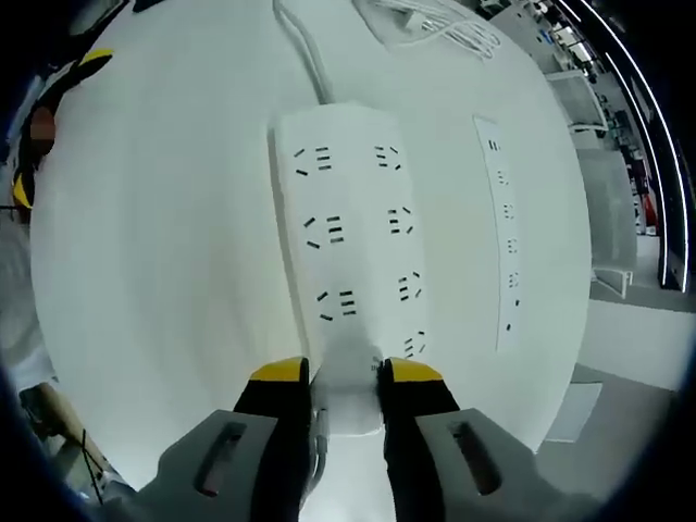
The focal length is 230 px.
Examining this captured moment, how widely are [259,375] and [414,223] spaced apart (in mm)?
136

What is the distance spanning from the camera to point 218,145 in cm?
14.0

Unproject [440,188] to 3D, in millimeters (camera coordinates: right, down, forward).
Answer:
(88, -66, 193)

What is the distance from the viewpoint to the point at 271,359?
0.514ft

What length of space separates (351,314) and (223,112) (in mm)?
183

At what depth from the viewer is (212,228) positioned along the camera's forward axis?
14.3 centimetres

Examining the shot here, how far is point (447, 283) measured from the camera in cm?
19.9

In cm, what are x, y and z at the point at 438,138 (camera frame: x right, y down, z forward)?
(9.2, -12.1, 19.3)

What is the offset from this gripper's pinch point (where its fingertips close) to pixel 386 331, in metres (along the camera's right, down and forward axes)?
(0.015, -0.009, 0.016)

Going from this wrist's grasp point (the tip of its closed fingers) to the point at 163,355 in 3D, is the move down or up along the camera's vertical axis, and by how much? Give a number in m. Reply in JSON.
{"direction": "down", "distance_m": 0.022}

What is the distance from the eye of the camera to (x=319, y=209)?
5.31 inches

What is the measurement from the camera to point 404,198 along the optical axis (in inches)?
5.93

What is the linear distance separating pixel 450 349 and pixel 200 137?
29.7cm

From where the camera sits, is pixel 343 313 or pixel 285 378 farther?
pixel 343 313

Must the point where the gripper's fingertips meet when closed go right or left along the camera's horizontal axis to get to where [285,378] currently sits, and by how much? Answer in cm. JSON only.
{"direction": "left", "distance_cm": 3.5}

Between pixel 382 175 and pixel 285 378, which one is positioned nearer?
pixel 285 378

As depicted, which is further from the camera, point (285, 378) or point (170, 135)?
point (170, 135)

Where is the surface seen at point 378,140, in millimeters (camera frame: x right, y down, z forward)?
(23, -82, 142)

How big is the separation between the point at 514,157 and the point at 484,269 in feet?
0.588

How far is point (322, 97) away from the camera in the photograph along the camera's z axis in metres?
0.160

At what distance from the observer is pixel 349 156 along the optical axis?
0.445ft

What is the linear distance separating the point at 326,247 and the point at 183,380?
16.3 cm

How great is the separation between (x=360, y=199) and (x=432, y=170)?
99 mm

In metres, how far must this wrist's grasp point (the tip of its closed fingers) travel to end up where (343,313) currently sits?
0.028

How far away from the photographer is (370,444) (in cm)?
18.5
